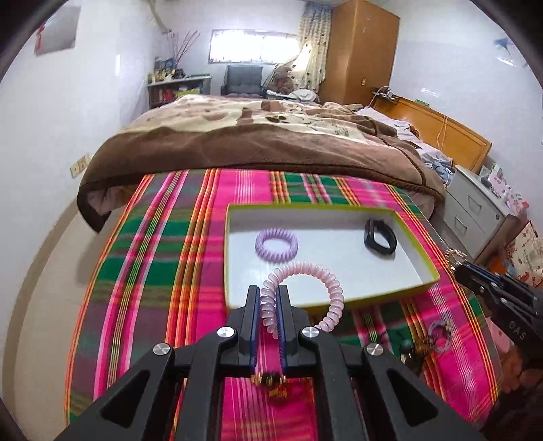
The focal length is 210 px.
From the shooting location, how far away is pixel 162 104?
1.91 meters

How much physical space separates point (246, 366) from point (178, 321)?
0.15 metres

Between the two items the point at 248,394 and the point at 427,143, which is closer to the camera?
the point at 248,394

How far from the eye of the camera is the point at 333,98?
6.402ft

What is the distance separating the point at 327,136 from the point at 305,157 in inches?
11.16

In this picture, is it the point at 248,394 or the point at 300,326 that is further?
the point at 248,394

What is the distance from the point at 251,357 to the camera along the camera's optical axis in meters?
0.07

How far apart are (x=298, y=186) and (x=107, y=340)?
0.38m

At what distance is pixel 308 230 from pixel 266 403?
229 millimetres

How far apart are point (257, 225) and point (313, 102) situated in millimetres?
2476

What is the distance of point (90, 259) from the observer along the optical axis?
733mm

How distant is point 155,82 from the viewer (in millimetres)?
1702

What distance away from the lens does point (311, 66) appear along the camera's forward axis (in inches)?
78.46

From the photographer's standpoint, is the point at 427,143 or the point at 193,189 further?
the point at 427,143

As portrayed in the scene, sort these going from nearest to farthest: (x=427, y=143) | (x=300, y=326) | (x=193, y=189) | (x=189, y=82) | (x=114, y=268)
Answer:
(x=300, y=326), (x=114, y=268), (x=193, y=189), (x=427, y=143), (x=189, y=82)

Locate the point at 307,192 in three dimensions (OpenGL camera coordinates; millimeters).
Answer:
(70, 82, -372)

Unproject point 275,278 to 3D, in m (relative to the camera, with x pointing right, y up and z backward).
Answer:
(0.004, -0.026, -0.129)

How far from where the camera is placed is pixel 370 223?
29.5 cm

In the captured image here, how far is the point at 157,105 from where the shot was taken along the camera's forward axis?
1.91 meters

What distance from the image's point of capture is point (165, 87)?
1.84m

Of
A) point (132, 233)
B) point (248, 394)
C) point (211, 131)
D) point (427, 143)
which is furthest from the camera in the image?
point (427, 143)

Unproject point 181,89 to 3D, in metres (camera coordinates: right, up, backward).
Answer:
(-1.052, 1.780, -1.885)

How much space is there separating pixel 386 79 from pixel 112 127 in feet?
9.29
